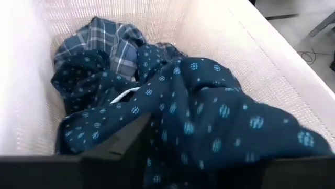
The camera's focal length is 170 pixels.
**Question:** Report the depth value at the spot at pixel <164, 80>. Use m.
**Answer:** 0.107 metres.

**Question:** Report the depth value at the navy dotted cloth near <173, 142>. Use m.
**Answer:** 0.088 metres.

**Question:** Report the depth value at the spot at pixel <223, 139>. Use m.
**Answer:** 0.070 metres.

**Question:** Report the depth value at the spot at pixel <172, 167>. Use m.
**Answer:** 0.093 metres.

**Question:** Report the depth value at the spot at pixel <89, 125>. Use m.
**Answer:** 0.114 metres.

